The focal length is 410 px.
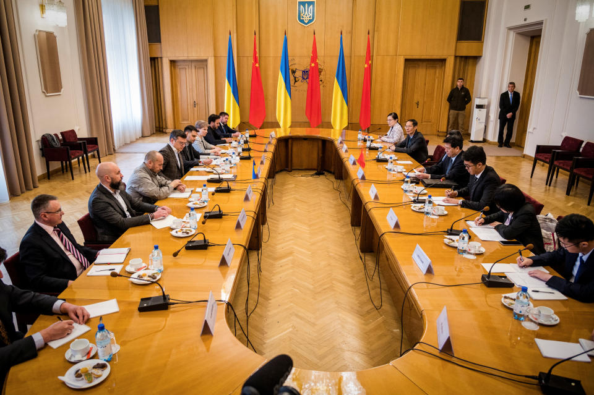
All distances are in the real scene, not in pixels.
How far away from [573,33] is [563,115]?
1.55m

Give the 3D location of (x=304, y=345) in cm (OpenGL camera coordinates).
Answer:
(5, -113, -315)

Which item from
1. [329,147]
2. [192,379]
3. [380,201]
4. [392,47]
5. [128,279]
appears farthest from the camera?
[392,47]

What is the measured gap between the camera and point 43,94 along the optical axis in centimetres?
753

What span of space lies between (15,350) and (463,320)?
2162 millimetres

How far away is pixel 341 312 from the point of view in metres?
3.60

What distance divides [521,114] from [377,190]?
27.8 ft

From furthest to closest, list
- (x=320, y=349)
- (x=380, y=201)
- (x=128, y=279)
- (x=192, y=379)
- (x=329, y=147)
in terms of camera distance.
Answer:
1. (x=329, y=147)
2. (x=380, y=201)
3. (x=320, y=349)
4. (x=128, y=279)
5. (x=192, y=379)

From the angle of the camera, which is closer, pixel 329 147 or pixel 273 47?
pixel 329 147

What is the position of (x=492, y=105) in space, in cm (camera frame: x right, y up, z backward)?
(523, 247, -1105)

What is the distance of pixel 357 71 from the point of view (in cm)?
1154

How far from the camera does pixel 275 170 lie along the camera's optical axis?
787 centimetres

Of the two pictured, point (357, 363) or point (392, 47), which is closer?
point (357, 363)

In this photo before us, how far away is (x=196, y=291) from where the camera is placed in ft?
7.91

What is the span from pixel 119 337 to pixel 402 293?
213 centimetres

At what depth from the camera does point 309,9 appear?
441 inches

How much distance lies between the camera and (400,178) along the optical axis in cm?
502

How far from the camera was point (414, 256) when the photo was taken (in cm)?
287

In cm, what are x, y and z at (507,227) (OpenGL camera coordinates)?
(163, -23, -320)

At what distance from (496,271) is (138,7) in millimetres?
11707

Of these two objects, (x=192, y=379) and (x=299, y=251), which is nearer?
(x=192, y=379)

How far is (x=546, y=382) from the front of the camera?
1.71 meters

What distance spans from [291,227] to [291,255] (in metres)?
0.86
